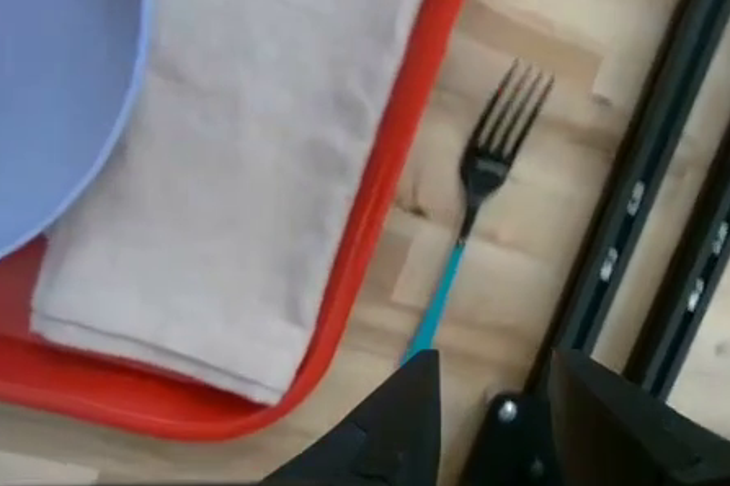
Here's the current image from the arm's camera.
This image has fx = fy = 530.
From the camera's viewpoint, on which side of the black frame rail near (655, 144) is the teal-handled fork near (472, 204) not located: left or right?
=> right
If a laser pointer's dot moved from the teal-handled fork near (472, 204) to the black frame rail near (655, 144) on a screen displaying this picture, would it travel right or left?
=> right
